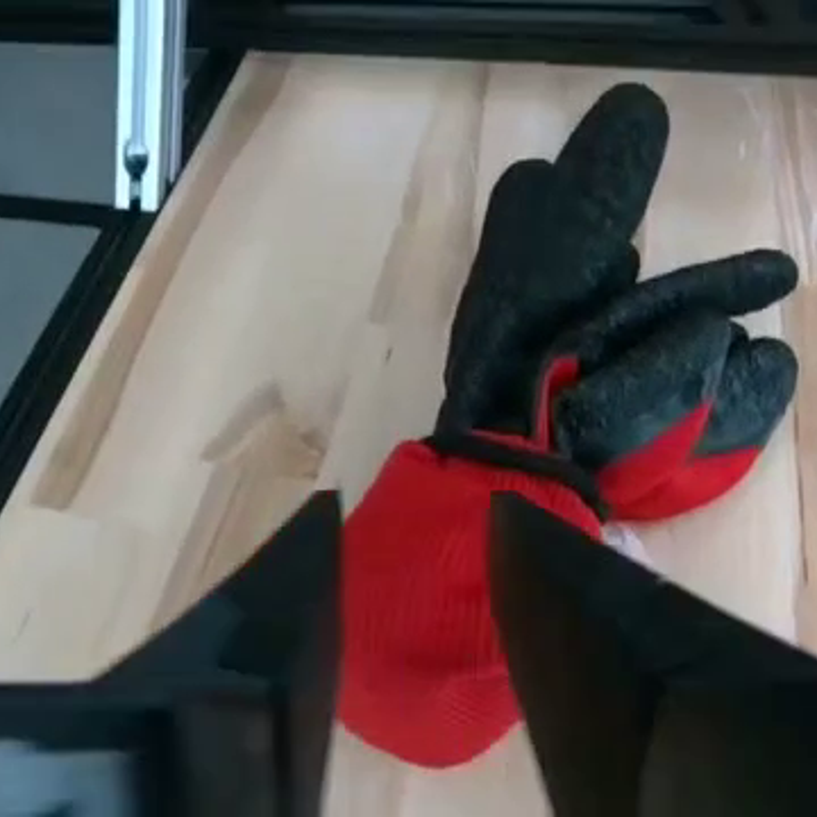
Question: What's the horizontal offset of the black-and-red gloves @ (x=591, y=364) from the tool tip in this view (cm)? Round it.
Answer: right by 5 cm

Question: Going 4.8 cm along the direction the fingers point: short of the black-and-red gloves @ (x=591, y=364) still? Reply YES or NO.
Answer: YES

